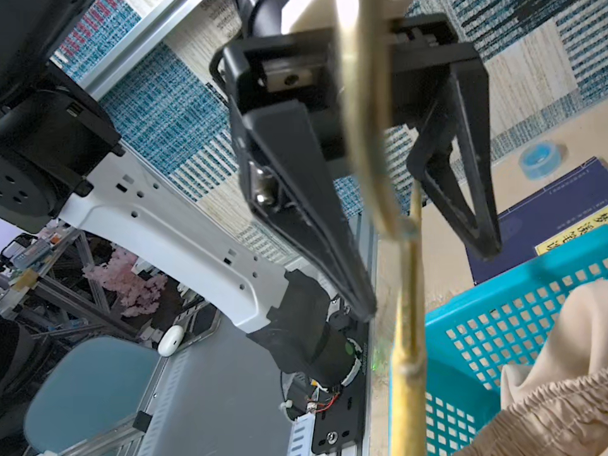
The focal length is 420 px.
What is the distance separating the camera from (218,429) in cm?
67.8

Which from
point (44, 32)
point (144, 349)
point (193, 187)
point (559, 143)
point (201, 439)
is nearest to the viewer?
point (44, 32)

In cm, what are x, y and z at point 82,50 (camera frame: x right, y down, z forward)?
(-29.6, -22.8, 71.6)

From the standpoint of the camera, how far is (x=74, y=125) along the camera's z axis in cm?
40.9

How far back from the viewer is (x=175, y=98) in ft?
2.412

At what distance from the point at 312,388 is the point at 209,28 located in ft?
1.575

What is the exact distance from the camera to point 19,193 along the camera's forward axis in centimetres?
39.3

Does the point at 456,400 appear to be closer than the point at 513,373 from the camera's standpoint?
No

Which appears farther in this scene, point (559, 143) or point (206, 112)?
point (206, 112)

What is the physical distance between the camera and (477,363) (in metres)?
0.358

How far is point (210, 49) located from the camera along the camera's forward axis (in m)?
0.679

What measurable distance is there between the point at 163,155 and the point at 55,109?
1.331 feet

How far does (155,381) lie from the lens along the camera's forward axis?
941 millimetres

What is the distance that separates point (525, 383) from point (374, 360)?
257 millimetres

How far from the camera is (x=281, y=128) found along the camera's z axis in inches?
6.65

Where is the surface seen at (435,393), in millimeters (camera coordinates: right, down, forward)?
(116, 136, 351)

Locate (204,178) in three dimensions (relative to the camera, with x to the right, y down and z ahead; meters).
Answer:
(-0.160, -0.077, 0.816)

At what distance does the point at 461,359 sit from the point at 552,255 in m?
0.122

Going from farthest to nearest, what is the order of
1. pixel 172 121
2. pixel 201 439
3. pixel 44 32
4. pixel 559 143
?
1. pixel 172 121
2. pixel 201 439
3. pixel 559 143
4. pixel 44 32

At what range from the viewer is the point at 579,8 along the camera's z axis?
53.3cm

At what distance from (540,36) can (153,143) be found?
0.623 meters

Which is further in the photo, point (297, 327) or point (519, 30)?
point (519, 30)

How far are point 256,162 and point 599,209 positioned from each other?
401mm
